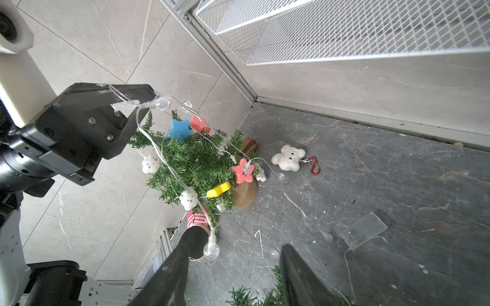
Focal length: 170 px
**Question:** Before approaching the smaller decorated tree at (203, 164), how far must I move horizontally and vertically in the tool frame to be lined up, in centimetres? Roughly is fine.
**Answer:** Left by 8 cm, then down by 11 cm.

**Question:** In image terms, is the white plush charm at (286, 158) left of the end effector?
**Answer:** Nope.

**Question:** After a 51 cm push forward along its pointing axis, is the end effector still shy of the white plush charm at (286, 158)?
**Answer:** Nope.

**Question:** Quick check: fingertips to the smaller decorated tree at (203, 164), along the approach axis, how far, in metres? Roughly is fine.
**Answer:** 0.29 m.

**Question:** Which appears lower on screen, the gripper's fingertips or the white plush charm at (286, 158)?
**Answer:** The gripper's fingertips.

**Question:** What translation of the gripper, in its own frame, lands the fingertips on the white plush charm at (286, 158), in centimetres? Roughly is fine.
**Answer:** Right by 14 cm, then down by 14 cm, then forward by 37 cm.

